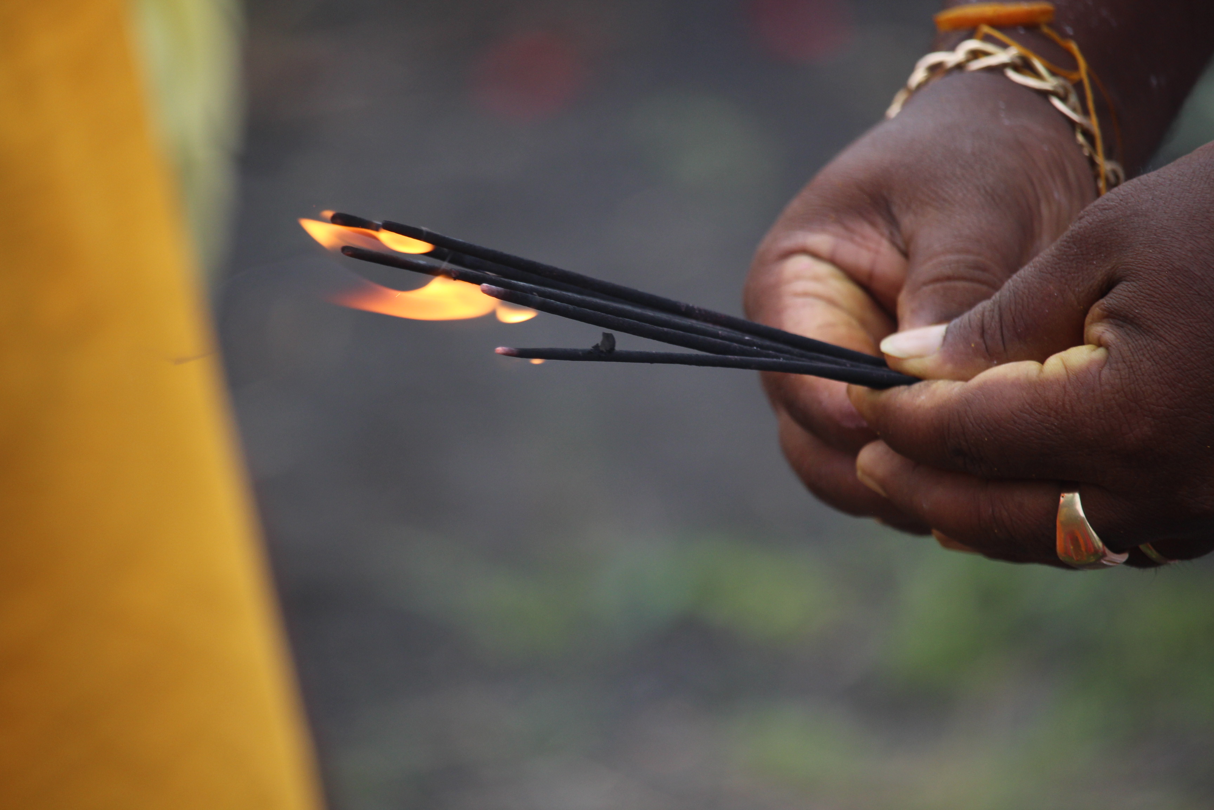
From the lens, the gold ring @ 1081,538 is about 0.28m away.
Along its longest axis, the gold ring @ 1081,538 measures 0.02m.
The incense stick @ 622,311 has a depth from the camera of 0.27m.
